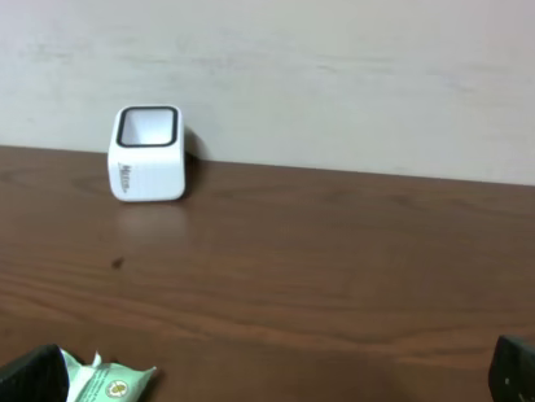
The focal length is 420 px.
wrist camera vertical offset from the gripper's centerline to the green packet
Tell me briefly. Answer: 124 millimetres down in the wrist view.
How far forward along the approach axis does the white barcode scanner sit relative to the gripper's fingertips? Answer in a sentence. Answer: It's 405 millimetres.
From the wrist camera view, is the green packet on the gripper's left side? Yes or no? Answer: Yes.
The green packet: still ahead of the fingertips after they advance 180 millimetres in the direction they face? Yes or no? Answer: No.
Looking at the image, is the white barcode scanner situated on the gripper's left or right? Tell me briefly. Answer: Confirmed: left.
